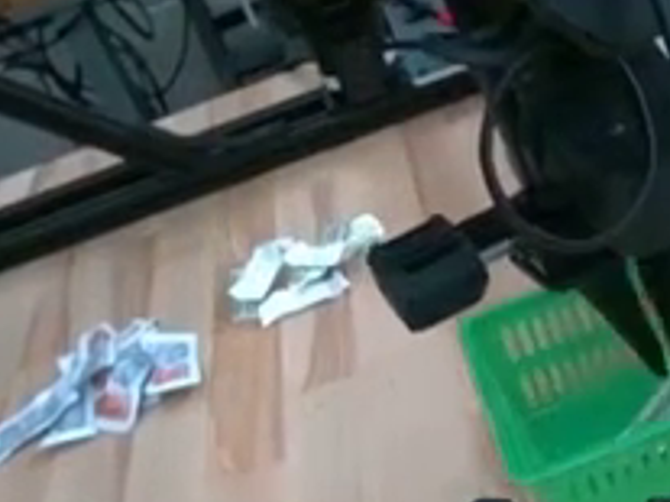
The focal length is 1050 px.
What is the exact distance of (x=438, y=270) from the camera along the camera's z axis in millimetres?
360

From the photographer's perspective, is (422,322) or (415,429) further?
(415,429)

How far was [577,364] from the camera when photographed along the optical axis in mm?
460

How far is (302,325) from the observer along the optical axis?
61.3cm

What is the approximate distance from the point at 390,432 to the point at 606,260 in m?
0.177

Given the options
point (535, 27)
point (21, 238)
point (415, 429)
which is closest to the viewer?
point (535, 27)

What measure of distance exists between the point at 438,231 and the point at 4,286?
518 millimetres

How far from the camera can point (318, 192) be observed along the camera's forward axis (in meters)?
0.745

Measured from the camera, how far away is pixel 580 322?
1.485 feet

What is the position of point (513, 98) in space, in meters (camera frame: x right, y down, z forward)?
(0.061, -0.051, 0.359)

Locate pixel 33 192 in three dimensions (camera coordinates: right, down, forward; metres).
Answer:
(-0.242, -0.044, 0.924)

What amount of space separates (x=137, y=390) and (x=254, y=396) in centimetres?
7.6

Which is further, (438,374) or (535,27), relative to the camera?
(438,374)

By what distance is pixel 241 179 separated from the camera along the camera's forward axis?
0.810 metres

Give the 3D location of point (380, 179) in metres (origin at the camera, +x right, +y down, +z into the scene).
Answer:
(0.033, -0.047, 0.728)

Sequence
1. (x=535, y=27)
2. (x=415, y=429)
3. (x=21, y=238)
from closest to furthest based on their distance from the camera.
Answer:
(x=535, y=27)
(x=415, y=429)
(x=21, y=238)

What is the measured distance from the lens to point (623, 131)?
312 mm

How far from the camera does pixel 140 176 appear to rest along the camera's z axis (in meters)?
0.845

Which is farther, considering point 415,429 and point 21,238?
point 21,238

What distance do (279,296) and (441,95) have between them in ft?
0.755

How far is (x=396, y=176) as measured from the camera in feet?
2.361

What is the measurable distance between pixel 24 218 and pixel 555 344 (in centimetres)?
52.7

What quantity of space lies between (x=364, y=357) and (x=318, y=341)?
38 millimetres
